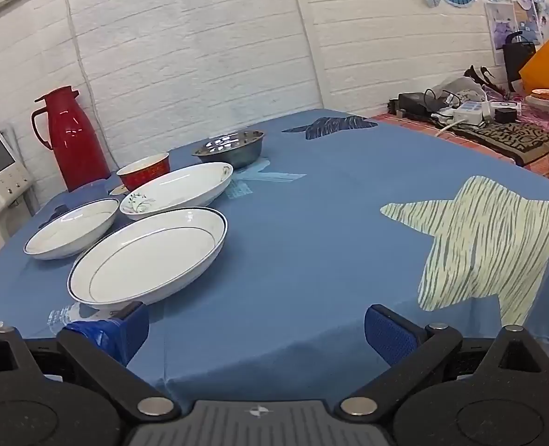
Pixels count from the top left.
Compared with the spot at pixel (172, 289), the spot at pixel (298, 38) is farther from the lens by 26.9 in.
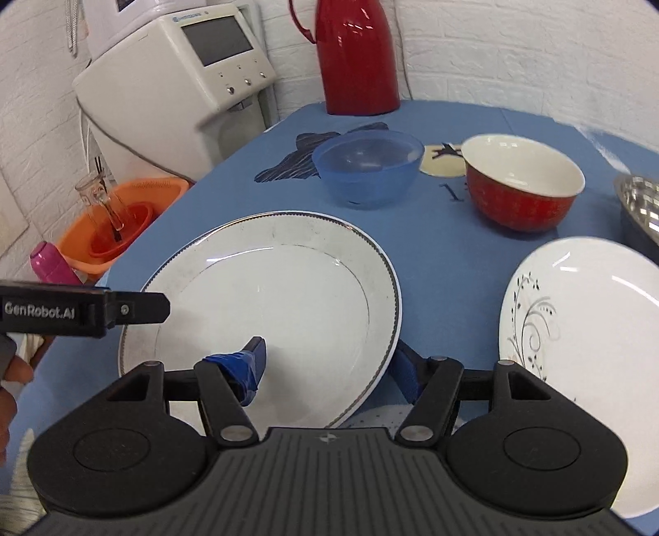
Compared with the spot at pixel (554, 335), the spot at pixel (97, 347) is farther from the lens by 2.2 in.
